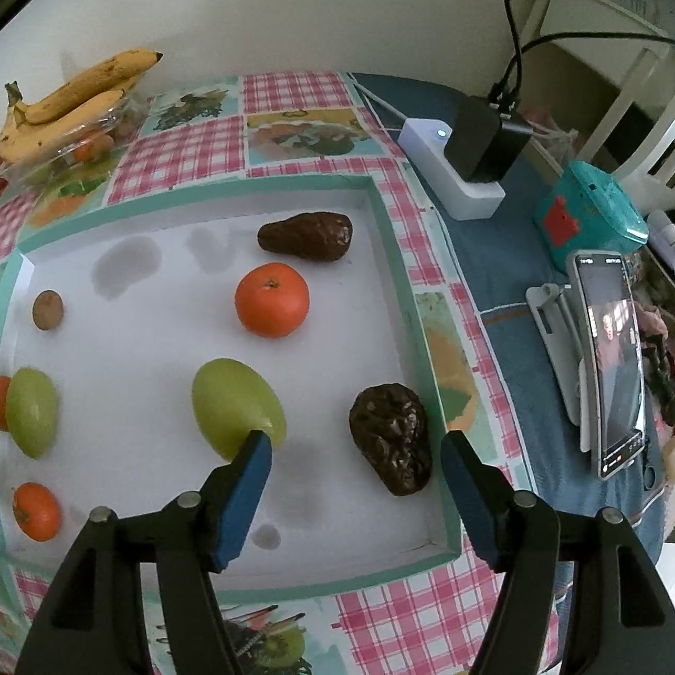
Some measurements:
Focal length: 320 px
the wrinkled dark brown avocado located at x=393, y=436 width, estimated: 34 millimetres.
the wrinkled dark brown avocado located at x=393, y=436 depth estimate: 137 millimetres.
